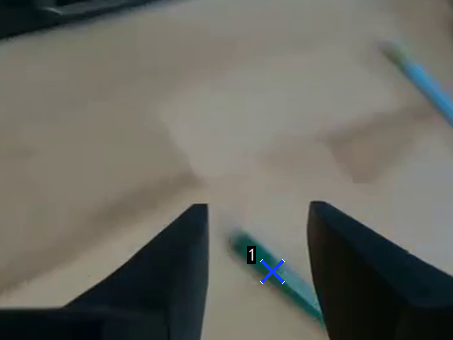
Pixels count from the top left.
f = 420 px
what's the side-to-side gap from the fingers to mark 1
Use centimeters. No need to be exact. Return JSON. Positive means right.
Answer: {"right_cm": 1}
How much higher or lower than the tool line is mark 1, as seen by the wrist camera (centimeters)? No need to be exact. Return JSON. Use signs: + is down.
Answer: {"down_cm": 5}
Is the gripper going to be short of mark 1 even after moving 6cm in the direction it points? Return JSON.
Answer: {"estimate": false}
